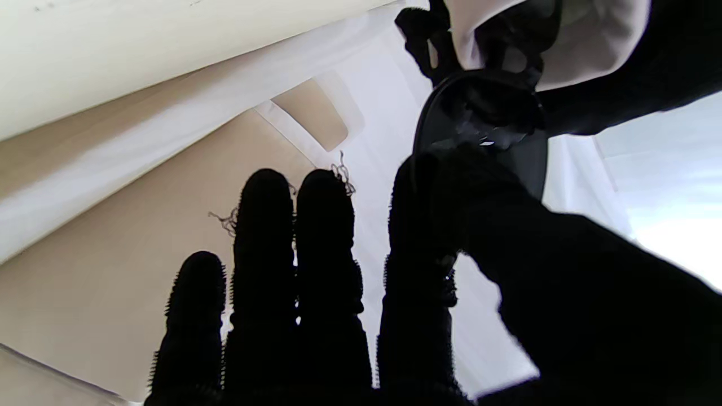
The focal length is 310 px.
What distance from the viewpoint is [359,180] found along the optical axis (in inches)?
21.82

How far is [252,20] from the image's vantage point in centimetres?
37.9

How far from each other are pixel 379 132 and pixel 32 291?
1.724ft

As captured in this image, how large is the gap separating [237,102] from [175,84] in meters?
0.08

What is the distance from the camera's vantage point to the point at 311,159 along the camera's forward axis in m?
0.49

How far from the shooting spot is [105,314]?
1.096 feet

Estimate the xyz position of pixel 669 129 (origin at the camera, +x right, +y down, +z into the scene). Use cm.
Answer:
(94.4, -21.3, 88.8)

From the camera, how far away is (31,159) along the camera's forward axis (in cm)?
32.7

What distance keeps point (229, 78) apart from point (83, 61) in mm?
189

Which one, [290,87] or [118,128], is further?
[290,87]

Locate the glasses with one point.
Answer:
(479, 119)

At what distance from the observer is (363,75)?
0.59 meters

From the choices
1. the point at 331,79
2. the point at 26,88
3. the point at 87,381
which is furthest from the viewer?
the point at 331,79

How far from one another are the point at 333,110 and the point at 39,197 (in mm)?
405

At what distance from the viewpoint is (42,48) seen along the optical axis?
0.23 m

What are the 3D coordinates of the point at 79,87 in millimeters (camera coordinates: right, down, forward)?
(-271, -116, 307)

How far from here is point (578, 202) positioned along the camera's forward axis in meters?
0.83

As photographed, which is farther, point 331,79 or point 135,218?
point 331,79
